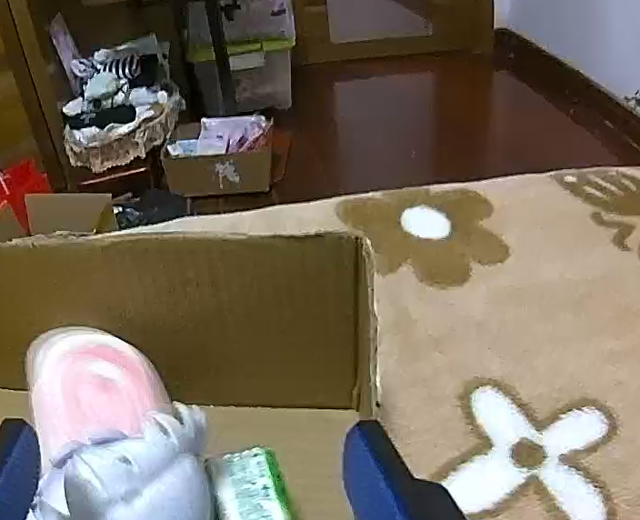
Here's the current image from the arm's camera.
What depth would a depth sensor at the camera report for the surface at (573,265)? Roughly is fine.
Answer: About 35 centimetres from the camera.
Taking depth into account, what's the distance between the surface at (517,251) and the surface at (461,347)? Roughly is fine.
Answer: I get 10 centimetres.
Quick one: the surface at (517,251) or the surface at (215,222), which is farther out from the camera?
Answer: That's the surface at (215,222).
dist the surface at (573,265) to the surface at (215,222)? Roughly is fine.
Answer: Around 26 centimetres, point to point.
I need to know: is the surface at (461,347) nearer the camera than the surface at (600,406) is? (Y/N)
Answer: N
